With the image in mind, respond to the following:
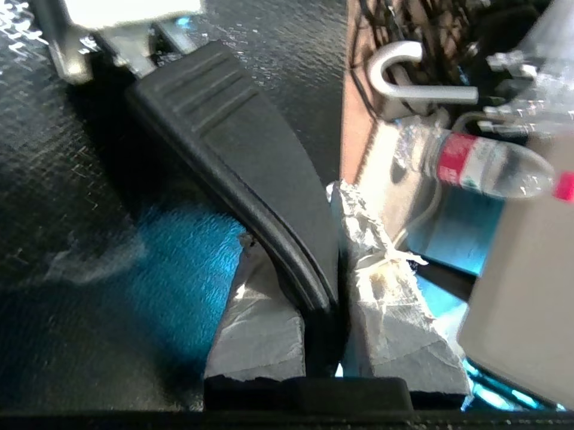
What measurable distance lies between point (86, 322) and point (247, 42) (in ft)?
0.738

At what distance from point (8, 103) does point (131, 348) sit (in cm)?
18.4

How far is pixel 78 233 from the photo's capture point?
22.2 cm

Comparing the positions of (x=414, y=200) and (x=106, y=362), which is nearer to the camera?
(x=106, y=362)

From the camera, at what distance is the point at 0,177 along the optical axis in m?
0.183

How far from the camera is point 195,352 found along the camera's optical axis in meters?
0.333

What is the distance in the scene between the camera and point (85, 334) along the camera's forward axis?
0.807ft

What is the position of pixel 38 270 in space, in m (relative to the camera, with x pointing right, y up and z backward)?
(-0.141, -0.032, -0.212)

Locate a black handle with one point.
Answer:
(235, 156)

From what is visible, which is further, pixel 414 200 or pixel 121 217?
pixel 414 200

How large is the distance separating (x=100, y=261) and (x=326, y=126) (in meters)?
0.252

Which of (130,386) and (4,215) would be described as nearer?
(4,215)

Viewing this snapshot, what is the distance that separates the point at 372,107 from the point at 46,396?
1.367 feet

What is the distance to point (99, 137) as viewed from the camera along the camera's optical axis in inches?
8.40

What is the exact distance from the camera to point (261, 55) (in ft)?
0.966

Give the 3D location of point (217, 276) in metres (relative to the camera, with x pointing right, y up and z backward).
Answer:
(-0.060, -0.053, -0.323)

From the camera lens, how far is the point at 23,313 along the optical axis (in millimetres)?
212

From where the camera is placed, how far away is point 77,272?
0.752ft
